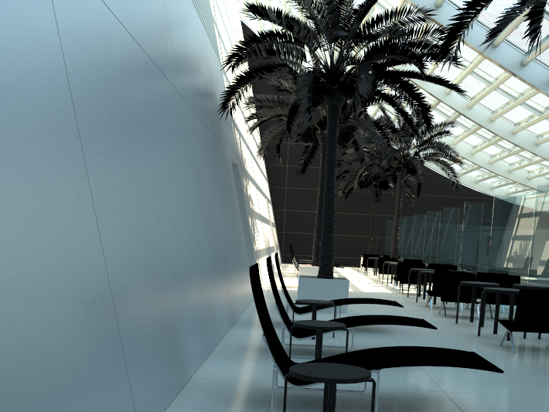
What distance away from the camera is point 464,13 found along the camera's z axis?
8.98 metres

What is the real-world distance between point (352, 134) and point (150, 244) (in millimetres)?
14009

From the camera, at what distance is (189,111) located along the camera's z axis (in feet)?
33.0

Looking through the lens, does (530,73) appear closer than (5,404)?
No

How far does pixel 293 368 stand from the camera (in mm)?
4445

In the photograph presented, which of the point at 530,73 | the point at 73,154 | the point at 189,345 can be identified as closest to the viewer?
the point at 73,154

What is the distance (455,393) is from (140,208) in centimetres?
336

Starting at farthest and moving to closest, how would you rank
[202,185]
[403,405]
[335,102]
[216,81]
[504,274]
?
[216,81] > [504,274] > [335,102] > [202,185] > [403,405]

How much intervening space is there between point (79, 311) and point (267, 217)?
86.6 ft

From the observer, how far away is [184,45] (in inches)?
430

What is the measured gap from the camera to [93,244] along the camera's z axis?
13.8 ft

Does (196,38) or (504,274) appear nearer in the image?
(196,38)

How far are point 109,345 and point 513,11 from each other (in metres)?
7.95

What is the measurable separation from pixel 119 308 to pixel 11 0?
1885 mm

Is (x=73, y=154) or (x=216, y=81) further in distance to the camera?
(x=216, y=81)

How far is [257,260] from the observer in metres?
18.4

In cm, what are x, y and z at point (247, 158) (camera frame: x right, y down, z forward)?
(-87, -148, 2217)

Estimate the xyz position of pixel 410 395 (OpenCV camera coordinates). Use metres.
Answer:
(1.26, 1.74, 6.02)

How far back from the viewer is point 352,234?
38215mm

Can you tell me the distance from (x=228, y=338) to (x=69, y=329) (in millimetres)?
5682

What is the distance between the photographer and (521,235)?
49.6 ft

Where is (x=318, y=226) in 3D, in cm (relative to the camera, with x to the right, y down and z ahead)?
(125, 59, 1947)

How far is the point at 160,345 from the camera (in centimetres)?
538
